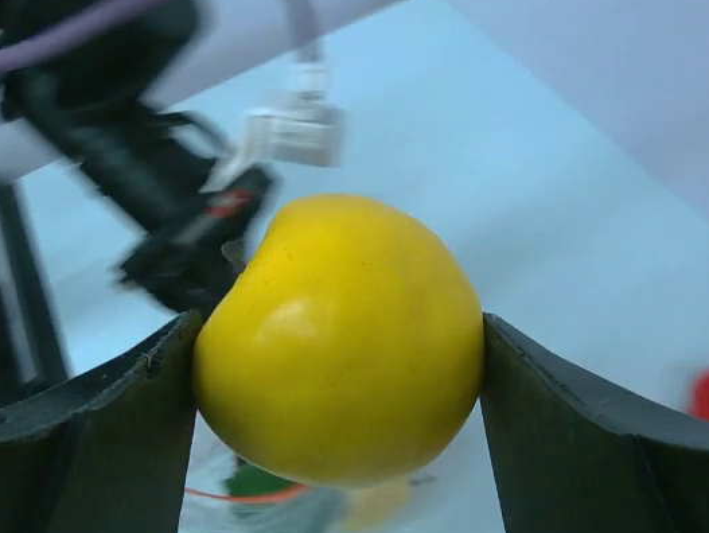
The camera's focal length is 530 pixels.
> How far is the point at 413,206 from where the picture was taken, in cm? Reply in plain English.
In camera coordinates, the point at 413,206 has a depth of 64.1 cm.
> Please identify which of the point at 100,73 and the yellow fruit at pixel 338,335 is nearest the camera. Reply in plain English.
Between the point at 100,73 and the yellow fruit at pixel 338,335, the one more in the foreground is the yellow fruit at pixel 338,335.
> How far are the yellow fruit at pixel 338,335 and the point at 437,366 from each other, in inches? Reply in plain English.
Between the yellow fruit at pixel 338,335 and the point at 437,366, the distance is 1.0 in.
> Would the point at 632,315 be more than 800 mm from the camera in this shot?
No.
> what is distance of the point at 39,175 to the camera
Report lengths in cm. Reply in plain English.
The point at 39,175 lies at roughly 74.1 cm from the camera.
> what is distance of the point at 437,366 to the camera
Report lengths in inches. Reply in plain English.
Along the camera's viewing axis, the point at 437,366 is 4.6 in out.
